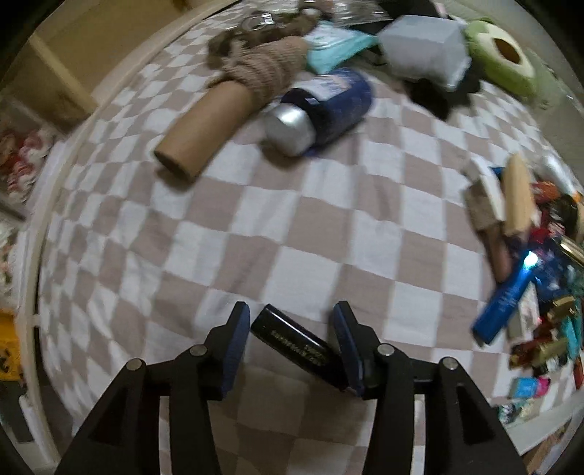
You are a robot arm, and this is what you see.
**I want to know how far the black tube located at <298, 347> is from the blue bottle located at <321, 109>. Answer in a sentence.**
Measured in 3D, the distance from the black tube located at <298, 347> to the blue bottle located at <321, 109> is 14.6 cm.

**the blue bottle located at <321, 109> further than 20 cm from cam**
Nope

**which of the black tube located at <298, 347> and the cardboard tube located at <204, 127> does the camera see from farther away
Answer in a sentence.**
In terms of distance to the camera, between the black tube located at <298, 347> and the cardboard tube located at <204, 127> the larger belongs to the cardboard tube.

